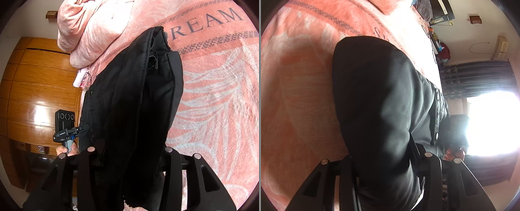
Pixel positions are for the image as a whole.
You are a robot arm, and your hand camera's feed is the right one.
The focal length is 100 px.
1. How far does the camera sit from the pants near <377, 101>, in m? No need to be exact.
approx. 0.08 metres
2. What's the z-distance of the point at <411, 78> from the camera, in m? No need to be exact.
approx. 0.10 metres
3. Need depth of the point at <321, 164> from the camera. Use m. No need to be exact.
approx. 0.06 metres
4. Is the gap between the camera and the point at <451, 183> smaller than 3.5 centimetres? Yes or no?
no
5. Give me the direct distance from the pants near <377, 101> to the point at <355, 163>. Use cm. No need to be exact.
approx. 6 centimetres
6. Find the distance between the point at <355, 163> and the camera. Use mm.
approx. 74 millimetres
